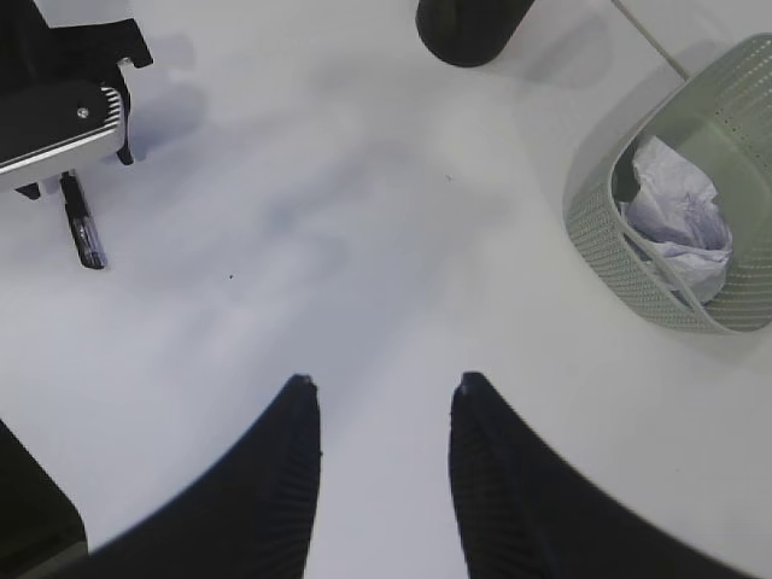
The Euclidean distance from the gripper fingertips to the waste paper at column 677, row 206 is 0.39 metres.
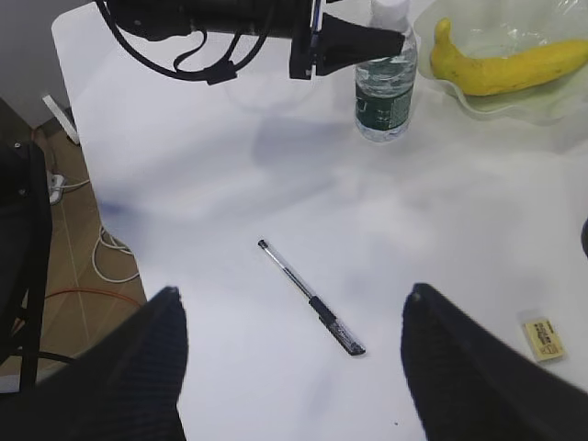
The Euclidean distance from the gripper fingertips to the bottle is 0.37 metres.
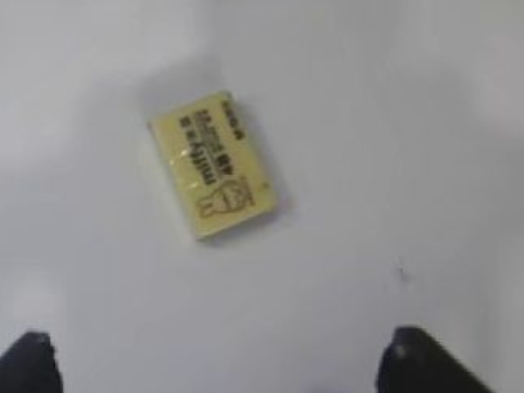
The Euclidean distance from the gripper fingertips to the yellow eraser is 0.08 metres.
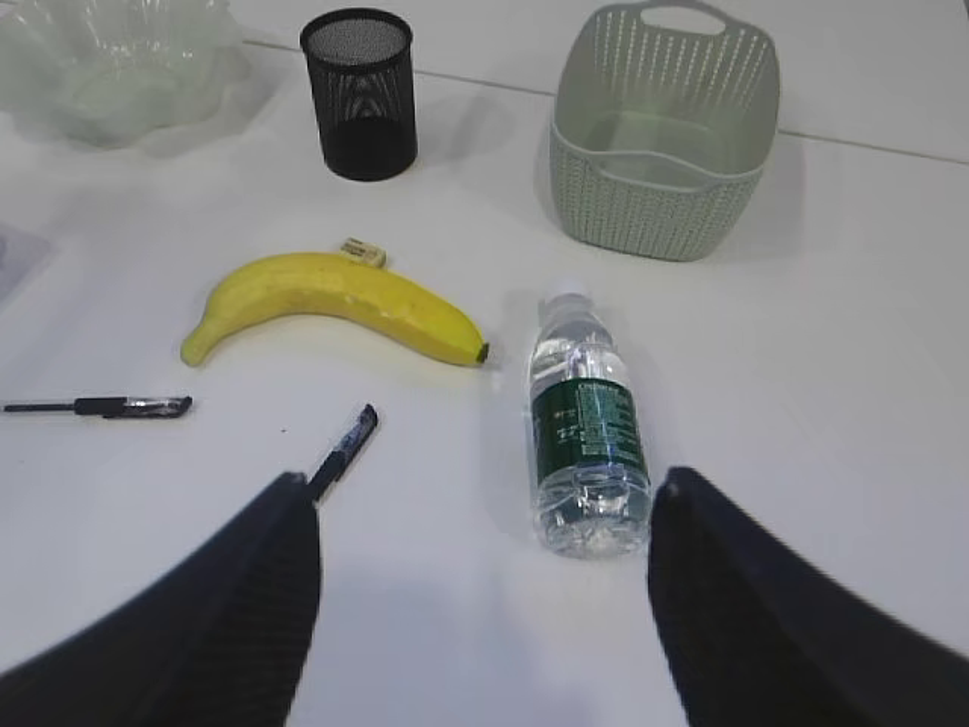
The Euclidean distance from the gripper fingertips to the bottle at column 589, row 432 is 0.28 metres.
